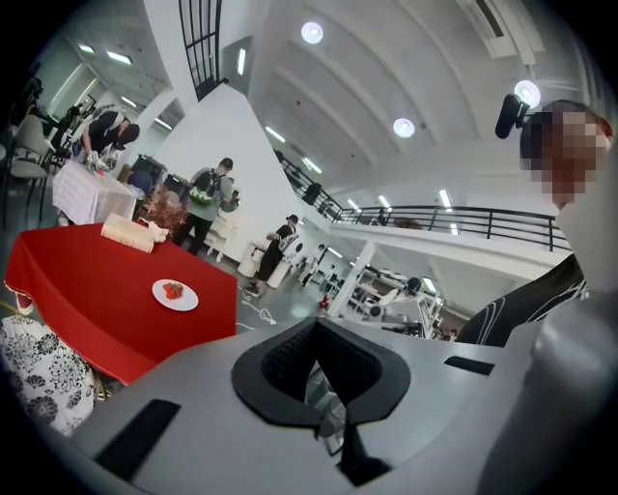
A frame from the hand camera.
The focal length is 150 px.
Seen from the camera, the point at (409,175) lies at a depth of fifteen feet.
Seen from the camera, the point at (289,150) lies at a depth of eighteen feet.
Seen from the camera, the point at (362,167) lies at a depth of seventeen feet.
